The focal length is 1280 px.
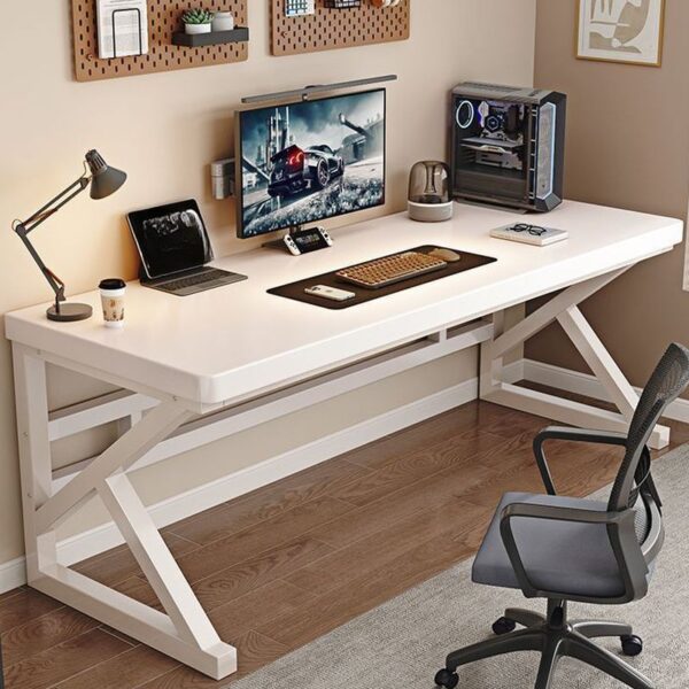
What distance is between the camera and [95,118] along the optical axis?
3.33m

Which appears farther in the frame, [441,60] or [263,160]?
[441,60]

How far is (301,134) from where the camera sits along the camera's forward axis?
3.72 metres

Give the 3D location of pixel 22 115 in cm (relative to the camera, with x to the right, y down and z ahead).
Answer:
(-80, -57, 316)

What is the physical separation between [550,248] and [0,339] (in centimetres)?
162

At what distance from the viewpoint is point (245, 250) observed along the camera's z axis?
151 inches

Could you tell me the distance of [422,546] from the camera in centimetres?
368

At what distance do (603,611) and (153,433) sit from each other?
4.11 ft

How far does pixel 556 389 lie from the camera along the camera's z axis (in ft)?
16.1

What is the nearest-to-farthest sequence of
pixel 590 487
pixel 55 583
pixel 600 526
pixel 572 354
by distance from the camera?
1. pixel 600 526
2. pixel 55 583
3. pixel 590 487
4. pixel 572 354

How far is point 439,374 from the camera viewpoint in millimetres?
4641

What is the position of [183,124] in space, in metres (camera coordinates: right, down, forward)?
(-0.45, -0.61, 3.55)

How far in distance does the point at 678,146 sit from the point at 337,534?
1.79 meters

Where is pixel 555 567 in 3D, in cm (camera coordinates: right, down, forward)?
(44, 47, 268)

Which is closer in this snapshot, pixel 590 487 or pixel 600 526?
pixel 600 526

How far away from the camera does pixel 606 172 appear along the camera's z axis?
4.57 m

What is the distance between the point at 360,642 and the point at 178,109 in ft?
4.97

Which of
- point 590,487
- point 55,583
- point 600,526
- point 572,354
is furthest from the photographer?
point 572,354

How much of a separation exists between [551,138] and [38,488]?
6.61 ft

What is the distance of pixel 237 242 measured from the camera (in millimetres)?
3812

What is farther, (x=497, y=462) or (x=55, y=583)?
(x=497, y=462)

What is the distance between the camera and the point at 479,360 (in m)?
4.78

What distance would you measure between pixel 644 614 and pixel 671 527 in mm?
536
